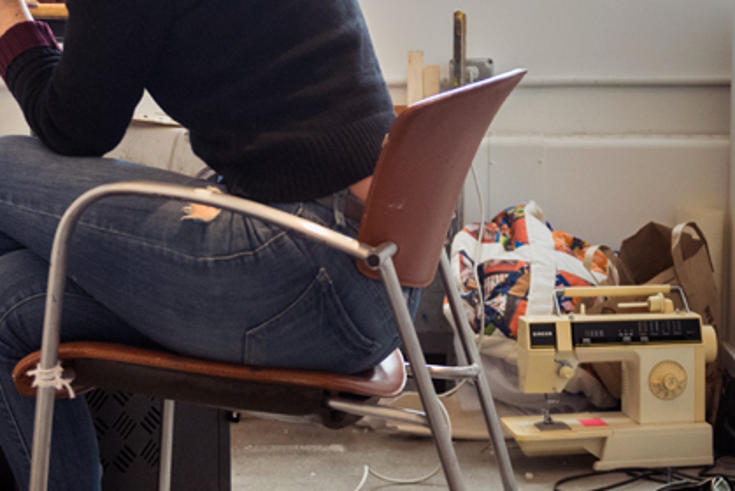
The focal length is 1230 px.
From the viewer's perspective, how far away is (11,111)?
2965 mm

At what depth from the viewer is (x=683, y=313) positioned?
96.0 inches

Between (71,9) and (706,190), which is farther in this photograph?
(706,190)

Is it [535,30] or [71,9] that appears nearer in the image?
[71,9]

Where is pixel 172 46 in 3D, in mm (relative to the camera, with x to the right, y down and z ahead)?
(-208, -214, 1308)

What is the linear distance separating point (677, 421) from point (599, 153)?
76cm

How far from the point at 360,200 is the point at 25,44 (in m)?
0.42

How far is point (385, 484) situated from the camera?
227 cm

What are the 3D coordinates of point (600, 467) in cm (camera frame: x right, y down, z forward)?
(44, 41, 234)

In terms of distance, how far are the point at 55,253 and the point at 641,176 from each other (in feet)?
6.33

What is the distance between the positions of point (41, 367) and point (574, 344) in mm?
1286

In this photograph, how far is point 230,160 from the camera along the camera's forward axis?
1303mm

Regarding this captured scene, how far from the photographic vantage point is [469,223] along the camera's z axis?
2896 mm

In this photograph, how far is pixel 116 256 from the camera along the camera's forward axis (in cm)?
126

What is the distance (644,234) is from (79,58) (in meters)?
1.77

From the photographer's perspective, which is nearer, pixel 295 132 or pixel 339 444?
pixel 295 132

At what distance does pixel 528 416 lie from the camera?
96.9 inches

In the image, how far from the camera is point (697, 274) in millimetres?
2676

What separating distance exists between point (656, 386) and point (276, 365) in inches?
49.9

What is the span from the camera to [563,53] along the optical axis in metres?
2.93

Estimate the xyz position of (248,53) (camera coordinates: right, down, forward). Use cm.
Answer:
(-13, -20, 129)
